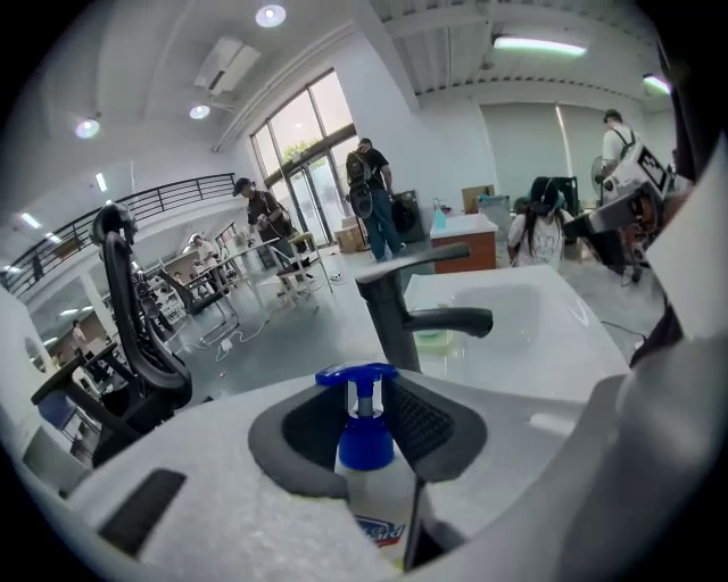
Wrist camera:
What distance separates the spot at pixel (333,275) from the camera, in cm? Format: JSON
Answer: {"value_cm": 243.2}
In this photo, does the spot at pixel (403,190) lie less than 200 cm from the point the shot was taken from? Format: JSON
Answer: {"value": false}
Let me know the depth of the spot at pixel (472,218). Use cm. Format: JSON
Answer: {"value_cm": 115.6}
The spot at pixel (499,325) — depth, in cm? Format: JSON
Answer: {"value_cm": 35.0}
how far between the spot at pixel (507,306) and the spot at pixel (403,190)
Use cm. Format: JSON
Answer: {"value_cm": 357.0}
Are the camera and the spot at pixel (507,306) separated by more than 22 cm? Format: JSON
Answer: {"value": true}
